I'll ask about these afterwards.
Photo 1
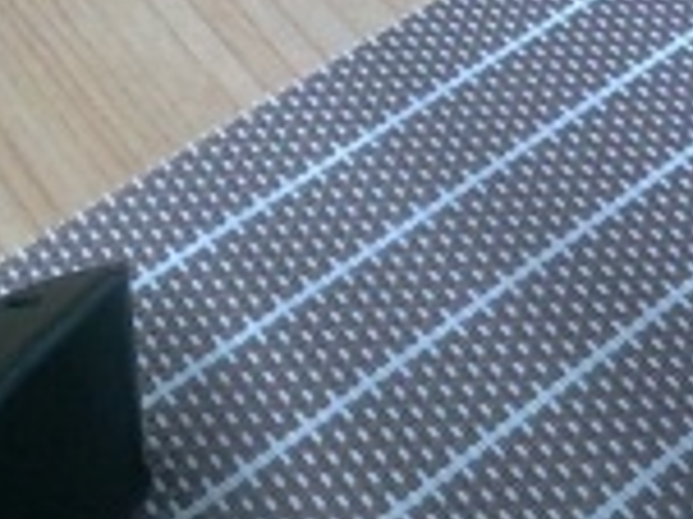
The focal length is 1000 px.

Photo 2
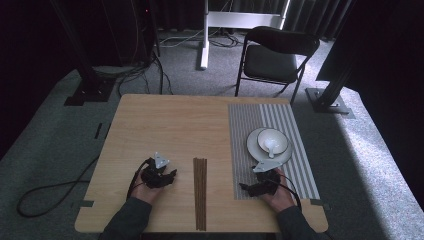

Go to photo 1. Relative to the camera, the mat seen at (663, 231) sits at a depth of 11.1 centimetres.
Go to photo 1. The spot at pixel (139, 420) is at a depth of 10.0 centimetres.
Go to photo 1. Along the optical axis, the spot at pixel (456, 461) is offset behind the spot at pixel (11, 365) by 2.8 centimetres.
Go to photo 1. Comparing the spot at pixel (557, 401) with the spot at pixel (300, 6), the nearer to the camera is the spot at pixel (557, 401).
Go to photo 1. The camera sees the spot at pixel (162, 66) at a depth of 12.9 centimetres.
